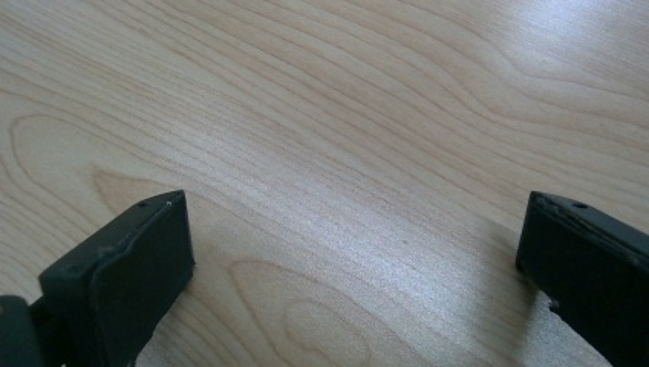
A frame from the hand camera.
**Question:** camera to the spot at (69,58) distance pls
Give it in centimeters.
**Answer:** 13.3 cm from the camera.

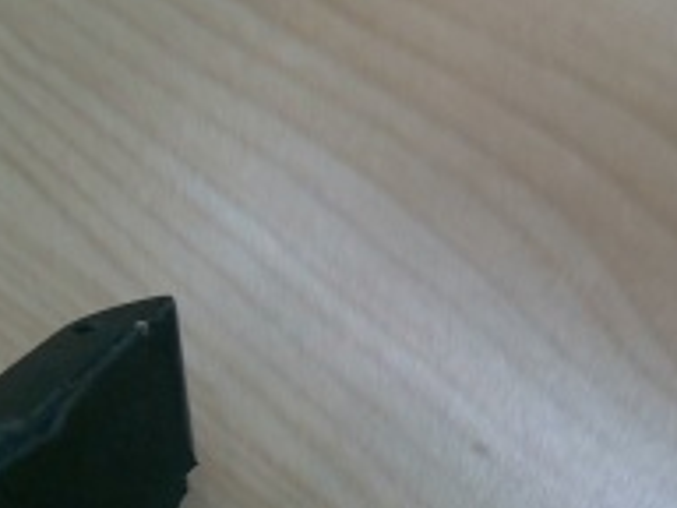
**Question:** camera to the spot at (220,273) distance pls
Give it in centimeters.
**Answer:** 13.2 cm from the camera.

